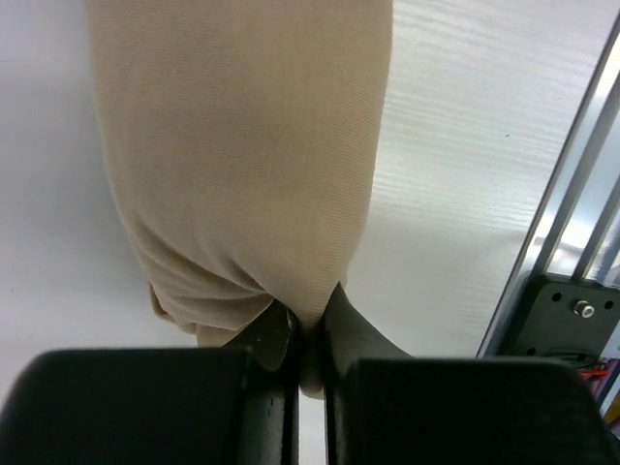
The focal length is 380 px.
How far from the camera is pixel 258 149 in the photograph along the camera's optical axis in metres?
0.115

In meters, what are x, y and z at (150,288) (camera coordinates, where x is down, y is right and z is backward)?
(0.028, -0.084, -0.192)

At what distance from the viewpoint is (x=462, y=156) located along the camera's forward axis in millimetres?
202

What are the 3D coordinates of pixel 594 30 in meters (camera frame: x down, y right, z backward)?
(-0.103, 0.141, -0.190)

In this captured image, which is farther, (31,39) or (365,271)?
(365,271)

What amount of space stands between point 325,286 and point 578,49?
0.622ft

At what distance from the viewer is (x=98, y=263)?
190mm

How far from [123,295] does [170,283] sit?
2.29 inches

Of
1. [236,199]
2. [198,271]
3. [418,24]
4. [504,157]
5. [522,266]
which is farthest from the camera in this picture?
[522,266]

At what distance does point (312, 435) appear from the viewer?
0.253 metres

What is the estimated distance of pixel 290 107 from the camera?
11.3cm

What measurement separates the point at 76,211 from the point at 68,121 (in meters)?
0.042

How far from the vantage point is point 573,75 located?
19.6cm

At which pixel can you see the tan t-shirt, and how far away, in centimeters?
(242, 145), 11.5 centimeters

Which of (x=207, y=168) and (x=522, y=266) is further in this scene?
(x=522, y=266)

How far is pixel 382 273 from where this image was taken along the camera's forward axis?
219 mm

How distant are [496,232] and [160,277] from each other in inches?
7.22

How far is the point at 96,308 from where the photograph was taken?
7.81 inches
